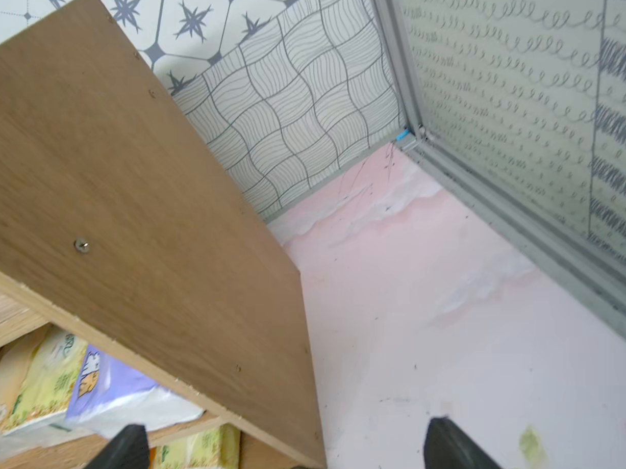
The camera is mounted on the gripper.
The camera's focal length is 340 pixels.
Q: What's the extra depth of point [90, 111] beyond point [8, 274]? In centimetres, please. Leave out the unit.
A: 8
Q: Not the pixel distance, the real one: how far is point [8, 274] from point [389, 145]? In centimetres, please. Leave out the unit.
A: 60
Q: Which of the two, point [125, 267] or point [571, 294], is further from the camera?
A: point [571, 294]
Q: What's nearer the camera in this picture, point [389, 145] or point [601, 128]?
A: point [601, 128]
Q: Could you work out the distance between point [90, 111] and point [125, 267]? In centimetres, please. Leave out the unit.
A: 10
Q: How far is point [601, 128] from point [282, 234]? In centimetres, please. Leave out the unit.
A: 44
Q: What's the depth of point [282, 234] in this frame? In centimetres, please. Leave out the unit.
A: 62
